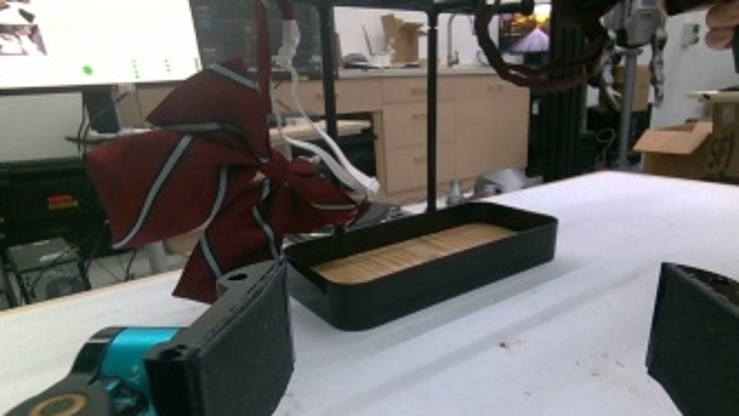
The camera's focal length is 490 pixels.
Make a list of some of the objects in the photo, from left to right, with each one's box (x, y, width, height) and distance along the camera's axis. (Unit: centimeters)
1. dark red striped necktie: [87, 60, 278, 243]; 25.5 cm
2. wooden drawer cabinet: [276, 78, 105, 35]; 286.3 cm
3. white strap: [276, 20, 105, 178]; 30.6 cm
4. cardboard box: [381, 16, 44, 49]; 322.9 cm
5. wooden drawer cabinet: [381, 76, 71, 29]; 304.5 cm
6. wooden drawer cabinet: [383, 142, 73, 60]; 320.8 cm
7. wooden drawer cabinet: [383, 102, 71, 47]; 309.7 cm
8. wooden drawer cabinet: [452, 76, 78, 102]; 350.4 cm
9. cardboard box: [612, 65, 40, 46]; 365.4 cm

